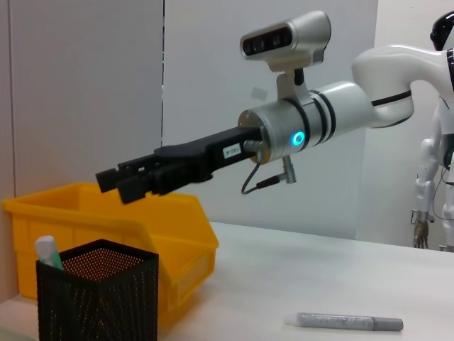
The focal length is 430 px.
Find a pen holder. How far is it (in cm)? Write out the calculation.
Pixel: (103, 298)
Opposite edges: (37, 290), (157, 290)
Apparent size = 157 - 37 = 120 px
Actual size ~ 9.6 cm
Distance = focal length * actual size / apparent size = 430 * 9.6 / 120 = 34.4 cm
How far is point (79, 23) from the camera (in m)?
0.605
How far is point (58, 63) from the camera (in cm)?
57.0
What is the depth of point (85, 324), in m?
0.331
